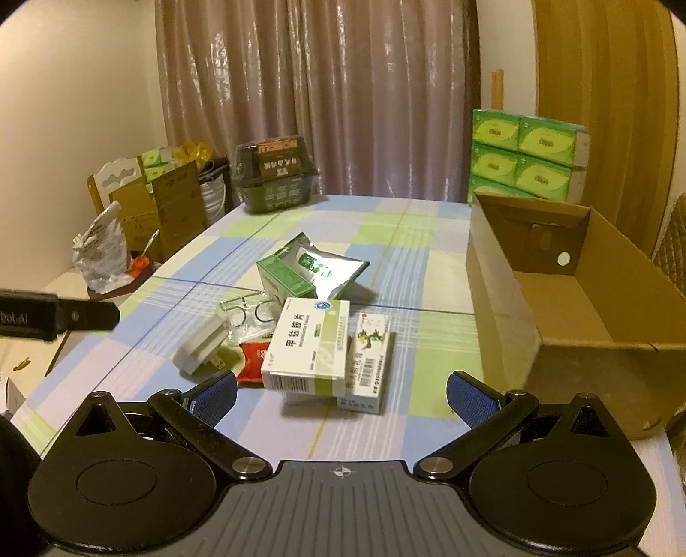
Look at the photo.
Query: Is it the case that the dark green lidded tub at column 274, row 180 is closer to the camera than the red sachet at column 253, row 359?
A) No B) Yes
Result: A)
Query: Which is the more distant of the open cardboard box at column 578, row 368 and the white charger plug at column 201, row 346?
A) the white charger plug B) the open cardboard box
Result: A)
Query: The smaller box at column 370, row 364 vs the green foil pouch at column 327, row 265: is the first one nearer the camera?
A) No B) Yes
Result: B)
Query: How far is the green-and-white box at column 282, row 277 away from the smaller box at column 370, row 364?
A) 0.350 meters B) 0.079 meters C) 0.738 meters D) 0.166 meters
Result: D)
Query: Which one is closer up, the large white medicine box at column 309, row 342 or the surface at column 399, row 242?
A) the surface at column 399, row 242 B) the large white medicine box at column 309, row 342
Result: B)
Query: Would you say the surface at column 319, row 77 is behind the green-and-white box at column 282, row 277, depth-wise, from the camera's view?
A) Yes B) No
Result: A)
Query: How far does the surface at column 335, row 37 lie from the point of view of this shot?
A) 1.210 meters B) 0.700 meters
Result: A)
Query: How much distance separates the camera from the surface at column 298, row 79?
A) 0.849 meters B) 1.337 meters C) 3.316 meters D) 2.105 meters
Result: B)
